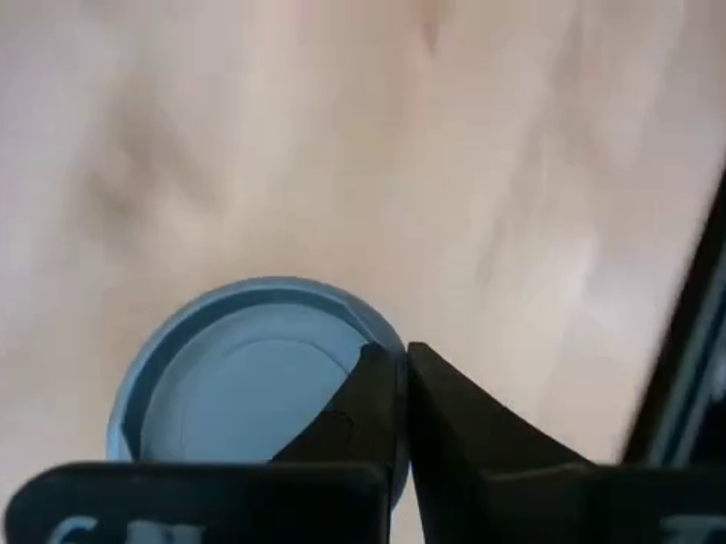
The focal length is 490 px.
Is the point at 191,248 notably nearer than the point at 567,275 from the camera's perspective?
Yes

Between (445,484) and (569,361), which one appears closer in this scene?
(445,484)

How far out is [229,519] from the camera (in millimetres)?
36

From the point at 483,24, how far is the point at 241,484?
0.653 ft

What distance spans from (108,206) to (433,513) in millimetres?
137

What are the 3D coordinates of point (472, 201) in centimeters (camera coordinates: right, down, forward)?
(4.3, -2.8, 19.5)

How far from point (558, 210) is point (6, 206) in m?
0.20

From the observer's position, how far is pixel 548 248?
20.7 centimetres

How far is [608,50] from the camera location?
0.21 metres

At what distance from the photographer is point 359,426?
0.07m

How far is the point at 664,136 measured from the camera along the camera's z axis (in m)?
0.22

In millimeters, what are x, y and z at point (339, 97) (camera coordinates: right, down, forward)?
(-9, -63, 176)

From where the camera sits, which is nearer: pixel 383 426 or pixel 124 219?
pixel 383 426

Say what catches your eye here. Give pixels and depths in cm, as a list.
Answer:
- blue-topped can (257, 383): 11.6 cm

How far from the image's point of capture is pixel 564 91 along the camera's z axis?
0.20 metres

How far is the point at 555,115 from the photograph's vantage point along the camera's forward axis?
20.3 centimetres

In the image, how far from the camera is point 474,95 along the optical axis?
0.19 metres

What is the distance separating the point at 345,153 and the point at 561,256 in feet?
0.34
